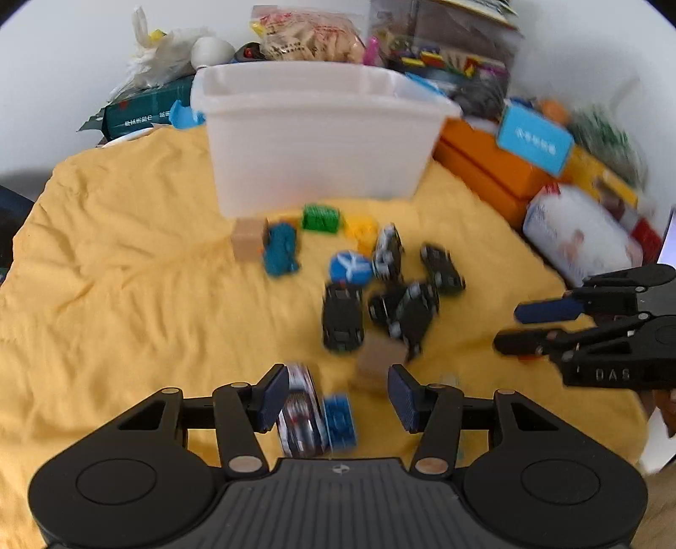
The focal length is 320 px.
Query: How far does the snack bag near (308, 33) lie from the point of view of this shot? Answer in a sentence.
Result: Along the camera's viewing axis, the snack bag near (308, 33) is 45.0 centimetres out.
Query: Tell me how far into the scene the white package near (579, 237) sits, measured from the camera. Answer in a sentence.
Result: The z-distance from the camera to the white package near (579, 237) is 29.6 centimetres.
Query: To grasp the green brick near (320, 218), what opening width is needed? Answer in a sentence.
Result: The width across the green brick near (320, 218) works out to 2.7 centimetres.
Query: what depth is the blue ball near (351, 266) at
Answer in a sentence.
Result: The z-distance from the camera to the blue ball near (351, 266) is 26.7 centimetres.
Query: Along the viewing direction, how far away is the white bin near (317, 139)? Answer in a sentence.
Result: From the viewpoint of this photo, the white bin near (317, 139) is 26.1 centimetres away.
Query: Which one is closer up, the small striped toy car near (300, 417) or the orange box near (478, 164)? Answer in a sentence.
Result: Checking the small striped toy car near (300, 417) against the orange box near (478, 164), the one with less depth is the small striped toy car.
